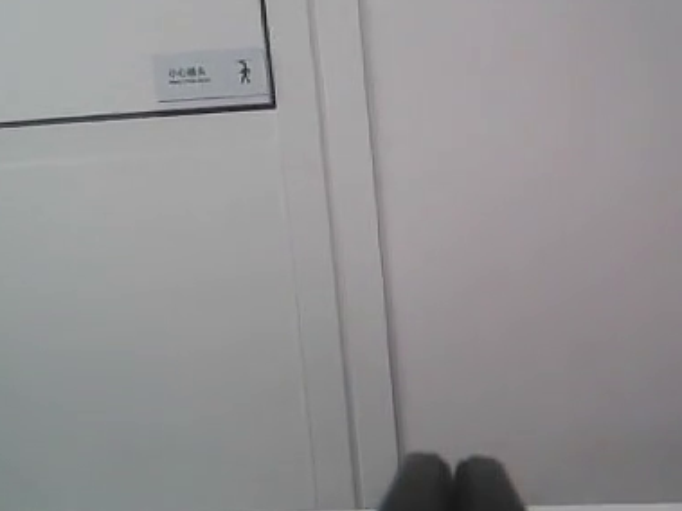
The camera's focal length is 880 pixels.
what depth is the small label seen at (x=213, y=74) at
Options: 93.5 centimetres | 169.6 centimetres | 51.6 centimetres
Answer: 93.5 centimetres
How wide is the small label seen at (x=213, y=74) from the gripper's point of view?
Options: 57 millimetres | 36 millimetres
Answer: 57 millimetres
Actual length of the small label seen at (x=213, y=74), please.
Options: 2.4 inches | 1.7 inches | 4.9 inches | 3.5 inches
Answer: 4.9 inches
